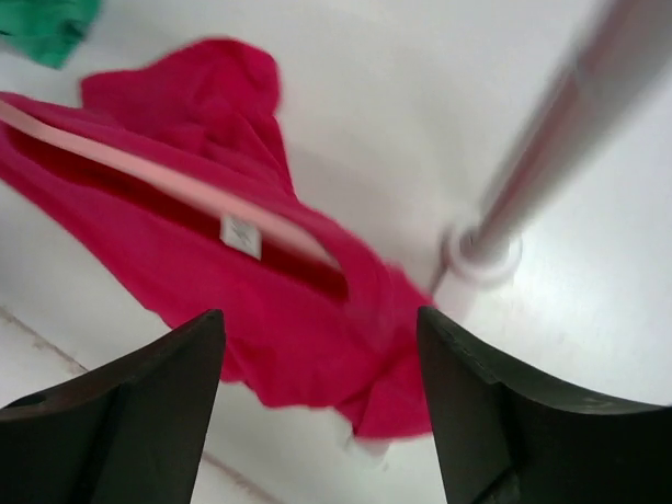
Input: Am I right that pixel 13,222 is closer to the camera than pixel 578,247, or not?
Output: no
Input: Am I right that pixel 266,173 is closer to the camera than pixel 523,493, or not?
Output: no
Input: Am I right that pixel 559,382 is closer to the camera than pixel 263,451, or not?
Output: yes
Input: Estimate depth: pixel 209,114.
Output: 381 mm
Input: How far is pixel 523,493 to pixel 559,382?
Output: 23 mm
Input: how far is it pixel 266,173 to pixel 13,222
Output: 268 mm
